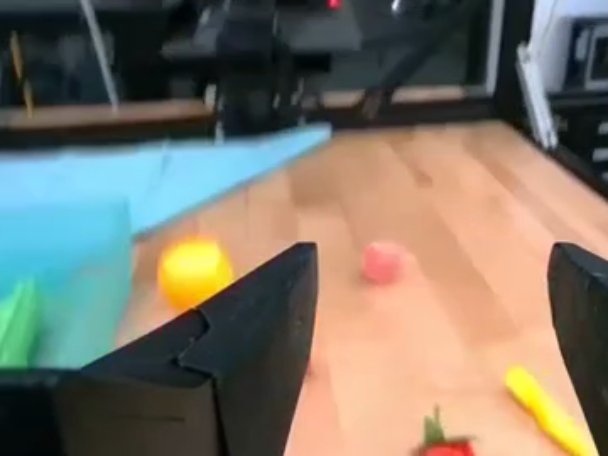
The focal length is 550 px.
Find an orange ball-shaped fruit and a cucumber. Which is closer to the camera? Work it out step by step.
Orange ball-shaped fruit: pixel (193, 267), depth ≈ 39.7 cm
Cucumber: pixel (4, 343), depth ≈ 33.8 cm
Depths: 33.8 < 39.7
Answer: cucumber
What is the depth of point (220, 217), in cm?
54.5
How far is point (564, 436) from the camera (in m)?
0.314
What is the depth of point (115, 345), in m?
0.380
